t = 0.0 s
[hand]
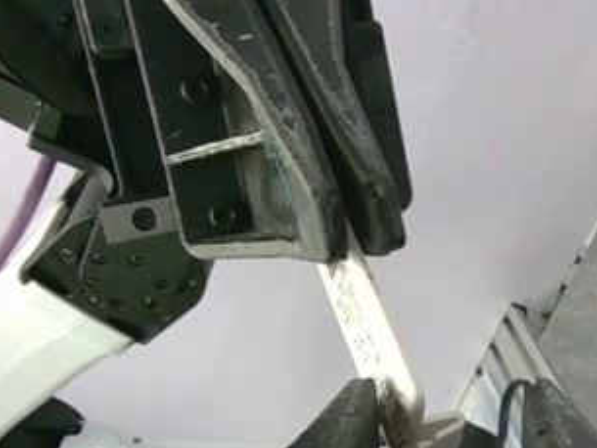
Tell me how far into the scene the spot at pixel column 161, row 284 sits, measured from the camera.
Approximately 0.343 metres.
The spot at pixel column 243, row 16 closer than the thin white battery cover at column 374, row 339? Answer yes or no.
No
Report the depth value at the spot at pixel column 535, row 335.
0.725 metres from the camera.
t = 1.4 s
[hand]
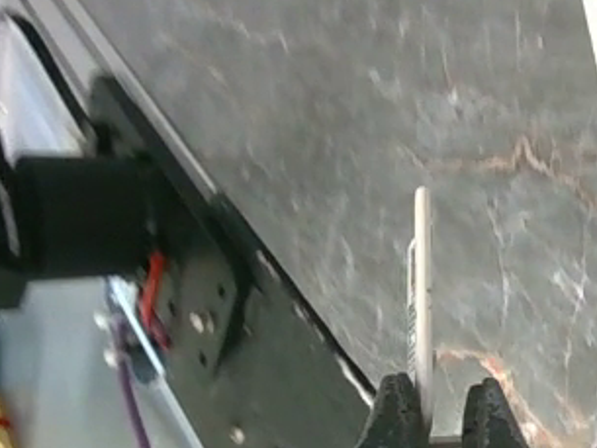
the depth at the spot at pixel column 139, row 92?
I'd estimate 0.484 metres.
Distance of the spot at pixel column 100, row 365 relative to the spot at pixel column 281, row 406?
Roughly 0.224 metres.
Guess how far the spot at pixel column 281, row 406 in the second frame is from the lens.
Its depth is about 0.359 metres.
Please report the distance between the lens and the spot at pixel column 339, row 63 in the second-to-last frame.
Roughly 0.168 metres.
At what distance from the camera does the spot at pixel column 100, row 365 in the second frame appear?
The camera is 0.553 metres from the spot at pixel column 100, row 365 in the second frame.
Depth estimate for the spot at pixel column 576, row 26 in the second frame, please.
Close to 0.221 metres.
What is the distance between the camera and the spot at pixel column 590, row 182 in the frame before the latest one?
Close to 0.752 metres.
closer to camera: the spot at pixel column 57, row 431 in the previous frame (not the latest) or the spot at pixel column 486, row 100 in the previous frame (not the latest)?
The spot at pixel column 57, row 431 in the previous frame (not the latest), it seems.
